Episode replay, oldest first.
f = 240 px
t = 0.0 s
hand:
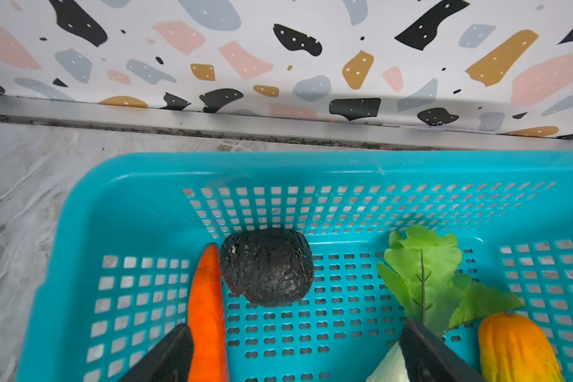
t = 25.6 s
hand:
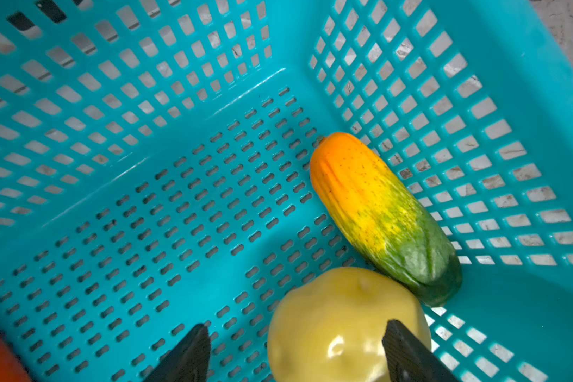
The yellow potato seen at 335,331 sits 120 mm from the camera.
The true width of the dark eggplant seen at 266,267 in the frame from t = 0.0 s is 66 mm.
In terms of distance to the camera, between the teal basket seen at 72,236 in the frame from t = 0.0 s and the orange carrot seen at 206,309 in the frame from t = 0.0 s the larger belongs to the orange carrot.
